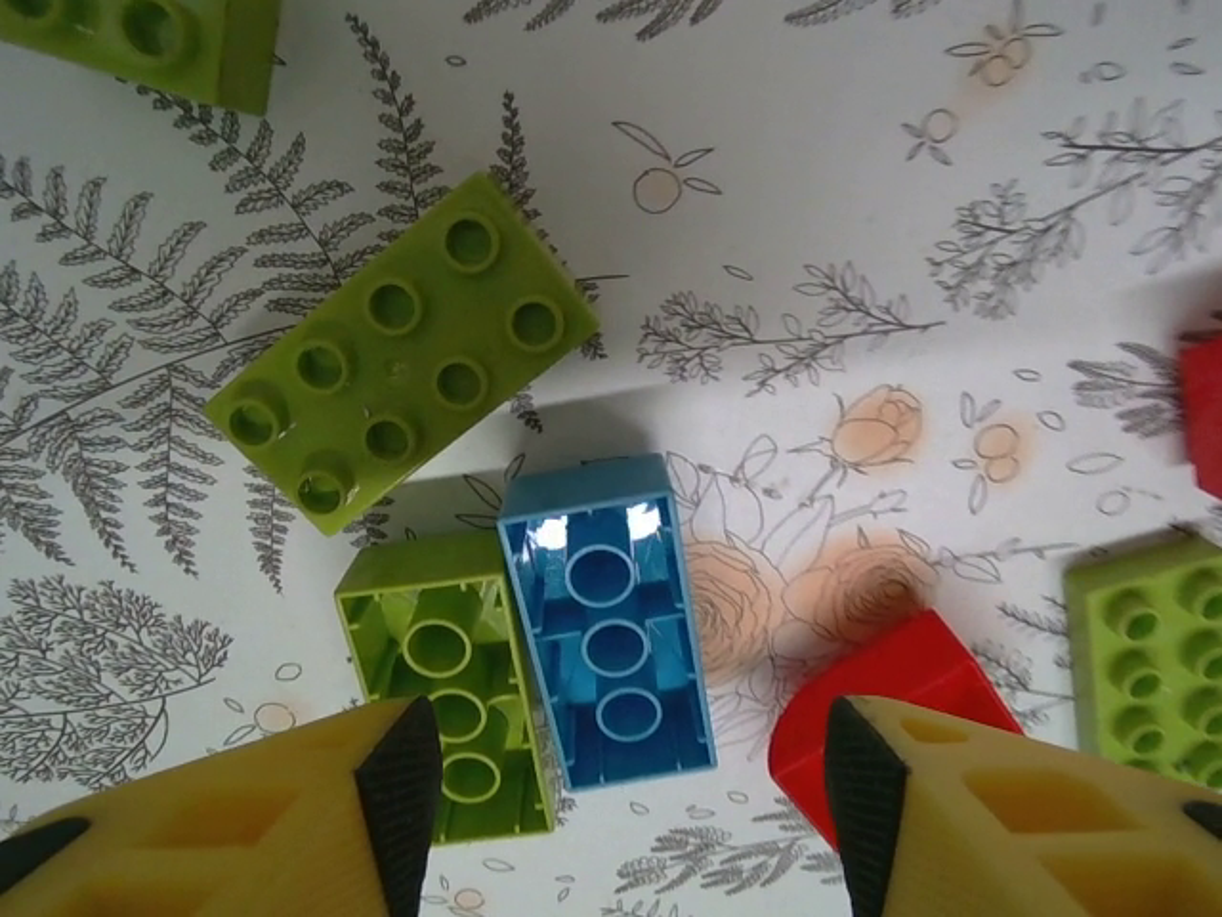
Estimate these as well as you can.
length (the lime green studded plastic brick located at (464, 310)) ... 63 mm
the blue plastic brick located at (592, 545) grasp width ... 32 mm
width across the lime green studded plastic brick located at (464, 310) ... 30 mm
true distance the lime green lego located at (197, 48) to the lime green studded plastic brick located at (464, 310) ... 53 mm
true length of the blue plastic brick located at (592, 545) ... 65 mm
sensor-to-blue plastic brick located at (592, 545) distance ... 135 mm
